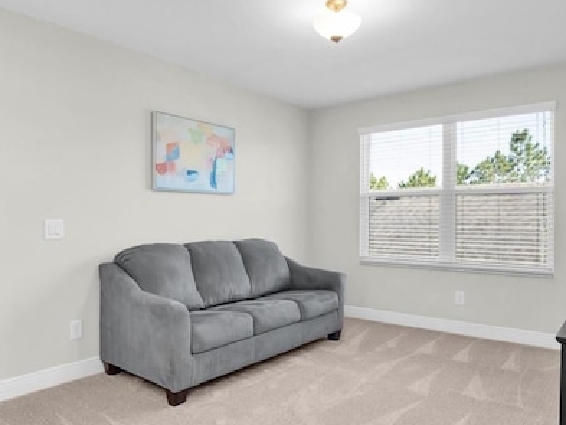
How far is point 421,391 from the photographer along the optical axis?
3056 millimetres

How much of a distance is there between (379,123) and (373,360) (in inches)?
101

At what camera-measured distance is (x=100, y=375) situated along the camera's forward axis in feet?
10.6

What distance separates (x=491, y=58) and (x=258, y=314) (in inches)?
109

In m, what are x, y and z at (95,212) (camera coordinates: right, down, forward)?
(-1.37, 0.00, 3.32)

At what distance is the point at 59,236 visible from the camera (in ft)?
10.1

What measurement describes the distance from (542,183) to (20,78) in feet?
13.7

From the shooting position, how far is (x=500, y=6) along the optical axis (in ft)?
9.67

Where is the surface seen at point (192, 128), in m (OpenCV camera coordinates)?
(-0.80, -0.73, 4.05)

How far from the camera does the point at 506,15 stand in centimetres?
308

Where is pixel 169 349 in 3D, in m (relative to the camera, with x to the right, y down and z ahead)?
(-0.69, 0.82, 2.76)

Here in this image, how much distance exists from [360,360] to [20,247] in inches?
102

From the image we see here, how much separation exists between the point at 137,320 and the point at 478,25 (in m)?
3.00

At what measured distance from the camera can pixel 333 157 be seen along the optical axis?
5.44m

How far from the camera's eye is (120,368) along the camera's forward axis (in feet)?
10.4

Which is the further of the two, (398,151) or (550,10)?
(398,151)

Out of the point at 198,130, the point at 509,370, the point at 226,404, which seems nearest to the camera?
the point at 226,404

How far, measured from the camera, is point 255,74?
427 centimetres

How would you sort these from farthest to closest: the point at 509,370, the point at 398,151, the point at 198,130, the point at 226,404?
1. the point at 398,151
2. the point at 198,130
3. the point at 509,370
4. the point at 226,404

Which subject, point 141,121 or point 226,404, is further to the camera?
point 141,121

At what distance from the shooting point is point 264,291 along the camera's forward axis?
422 centimetres

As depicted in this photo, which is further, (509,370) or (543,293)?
(543,293)

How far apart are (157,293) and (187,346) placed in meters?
0.62
